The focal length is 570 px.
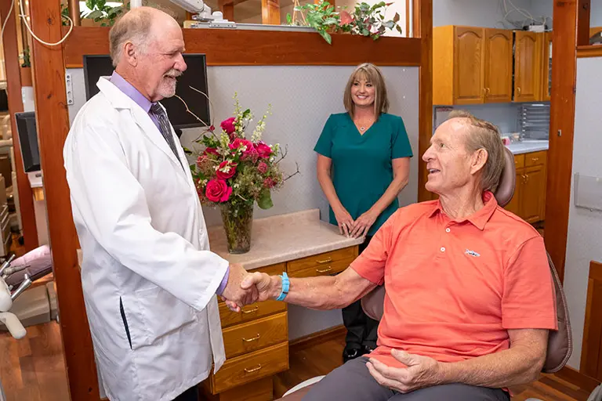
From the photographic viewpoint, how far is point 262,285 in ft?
5.59

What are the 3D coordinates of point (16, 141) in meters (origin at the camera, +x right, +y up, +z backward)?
(-2.58, 0.54, -5.14)

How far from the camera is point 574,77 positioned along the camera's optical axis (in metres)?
2.54

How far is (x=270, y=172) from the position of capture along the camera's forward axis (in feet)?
7.95

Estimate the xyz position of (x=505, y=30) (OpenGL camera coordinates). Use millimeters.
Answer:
(1967, 1635, -5465)

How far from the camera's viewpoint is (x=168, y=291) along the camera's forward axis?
1.54 metres

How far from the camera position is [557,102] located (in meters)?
2.62

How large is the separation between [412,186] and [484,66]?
7.85 ft

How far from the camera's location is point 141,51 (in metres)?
1.61

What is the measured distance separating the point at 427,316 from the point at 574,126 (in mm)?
1464

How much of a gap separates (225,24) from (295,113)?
0.59 metres

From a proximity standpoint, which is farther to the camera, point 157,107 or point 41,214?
point 41,214

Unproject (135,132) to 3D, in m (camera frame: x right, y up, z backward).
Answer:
(-0.47, 0.19, -1.62)

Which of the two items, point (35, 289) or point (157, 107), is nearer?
point (157, 107)

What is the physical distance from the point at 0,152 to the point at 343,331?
17.3 ft

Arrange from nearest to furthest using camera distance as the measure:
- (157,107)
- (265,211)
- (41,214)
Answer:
1. (157,107)
2. (265,211)
3. (41,214)

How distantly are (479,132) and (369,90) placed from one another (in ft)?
3.91

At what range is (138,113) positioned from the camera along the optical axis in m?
1.65

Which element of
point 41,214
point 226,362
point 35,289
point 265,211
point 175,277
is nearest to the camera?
point 175,277

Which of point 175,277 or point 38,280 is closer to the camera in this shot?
point 175,277

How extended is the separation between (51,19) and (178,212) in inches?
41.0

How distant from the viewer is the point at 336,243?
2674 millimetres

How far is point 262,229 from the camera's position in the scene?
289 cm
